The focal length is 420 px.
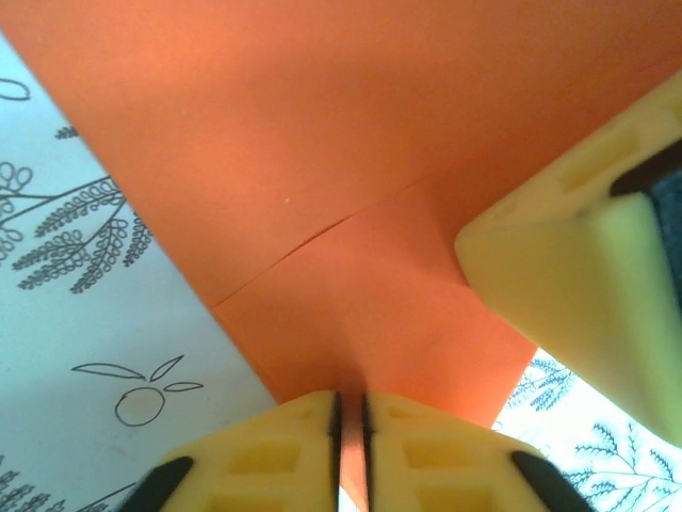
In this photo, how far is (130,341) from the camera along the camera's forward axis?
77 millimetres

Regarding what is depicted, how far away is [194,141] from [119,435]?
0.188 ft

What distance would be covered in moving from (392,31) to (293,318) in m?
0.060

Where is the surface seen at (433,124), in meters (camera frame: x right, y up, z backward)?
(0.018, 0.027, -0.086)

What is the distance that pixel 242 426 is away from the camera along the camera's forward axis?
0.244 ft

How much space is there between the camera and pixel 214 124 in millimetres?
74

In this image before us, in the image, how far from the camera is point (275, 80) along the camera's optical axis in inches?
2.99

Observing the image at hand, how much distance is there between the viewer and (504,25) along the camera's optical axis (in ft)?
0.280

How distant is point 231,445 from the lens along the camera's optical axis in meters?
0.071

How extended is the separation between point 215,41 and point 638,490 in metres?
0.205

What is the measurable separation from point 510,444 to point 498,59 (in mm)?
75

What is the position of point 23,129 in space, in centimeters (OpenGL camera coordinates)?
(-5.1, 2.0, -6.5)

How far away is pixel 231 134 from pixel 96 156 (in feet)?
0.075

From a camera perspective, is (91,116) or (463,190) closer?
(91,116)

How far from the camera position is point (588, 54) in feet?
0.300

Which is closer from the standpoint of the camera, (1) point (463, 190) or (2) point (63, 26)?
(2) point (63, 26)

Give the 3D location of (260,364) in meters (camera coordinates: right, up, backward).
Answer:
(-0.018, -0.023, -0.087)

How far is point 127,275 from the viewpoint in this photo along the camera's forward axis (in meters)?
0.075

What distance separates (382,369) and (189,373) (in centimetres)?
4.1

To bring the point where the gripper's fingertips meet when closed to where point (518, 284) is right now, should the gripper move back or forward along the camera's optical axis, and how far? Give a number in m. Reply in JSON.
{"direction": "back", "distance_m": 0.033}

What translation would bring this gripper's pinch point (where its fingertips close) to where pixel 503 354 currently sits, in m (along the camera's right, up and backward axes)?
(0.038, 0.010, -0.011)

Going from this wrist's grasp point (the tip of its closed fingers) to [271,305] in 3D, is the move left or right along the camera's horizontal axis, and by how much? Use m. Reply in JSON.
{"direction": "left", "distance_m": 0.017}

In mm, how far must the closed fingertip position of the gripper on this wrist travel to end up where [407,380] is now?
14

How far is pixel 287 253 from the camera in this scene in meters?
0.083
